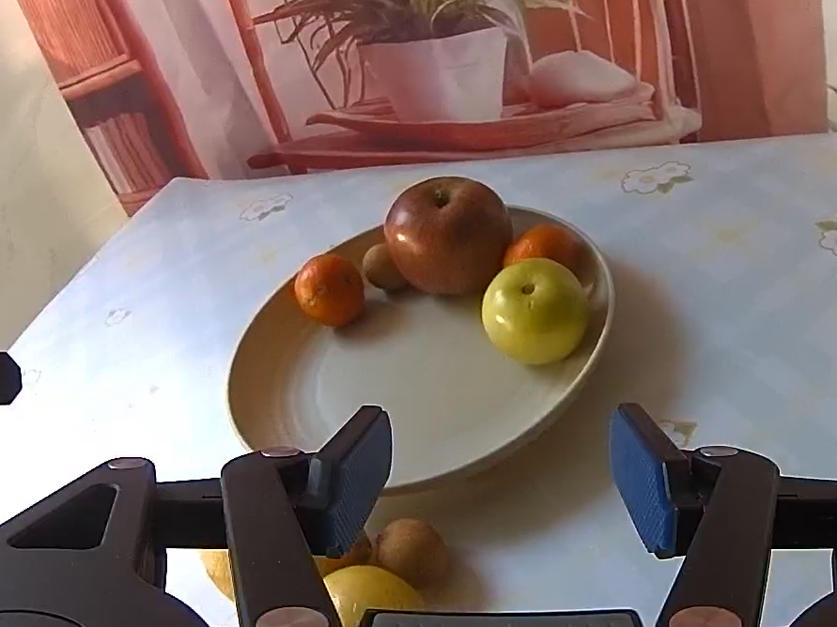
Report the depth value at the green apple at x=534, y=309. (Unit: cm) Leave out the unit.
29.6

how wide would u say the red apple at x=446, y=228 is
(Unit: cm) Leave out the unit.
6.6

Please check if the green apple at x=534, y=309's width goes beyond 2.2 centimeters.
Yes.

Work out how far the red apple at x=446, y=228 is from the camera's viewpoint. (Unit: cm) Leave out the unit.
34.5

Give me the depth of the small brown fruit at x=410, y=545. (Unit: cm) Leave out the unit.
23.4

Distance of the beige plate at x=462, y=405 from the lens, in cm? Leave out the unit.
31.1

